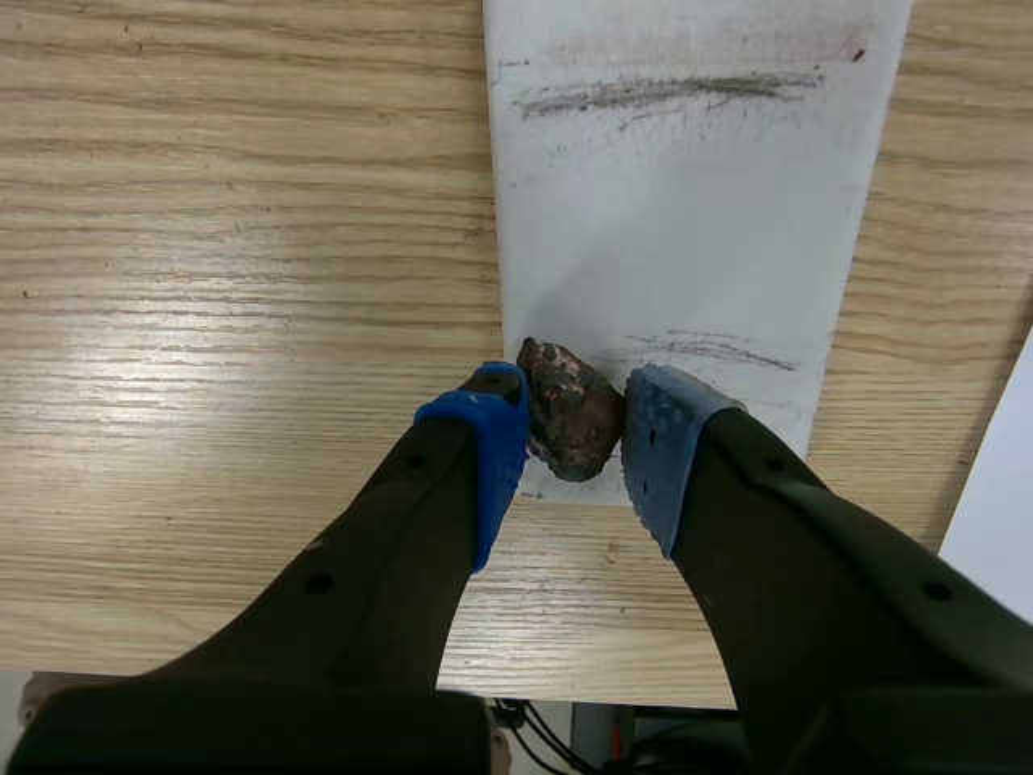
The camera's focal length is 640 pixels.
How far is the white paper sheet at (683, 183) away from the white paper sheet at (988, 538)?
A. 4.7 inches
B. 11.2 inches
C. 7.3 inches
A.
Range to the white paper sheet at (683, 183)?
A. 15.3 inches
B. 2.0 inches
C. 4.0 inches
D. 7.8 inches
C.
